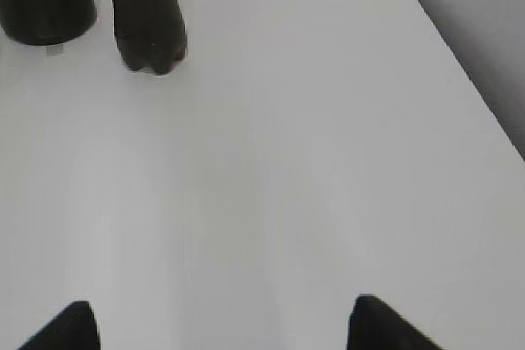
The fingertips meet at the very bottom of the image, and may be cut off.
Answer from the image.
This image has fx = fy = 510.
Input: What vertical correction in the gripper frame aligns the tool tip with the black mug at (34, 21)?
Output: 0.055 m up
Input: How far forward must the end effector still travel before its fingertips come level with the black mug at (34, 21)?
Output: 0.371 m
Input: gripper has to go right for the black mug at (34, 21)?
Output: no
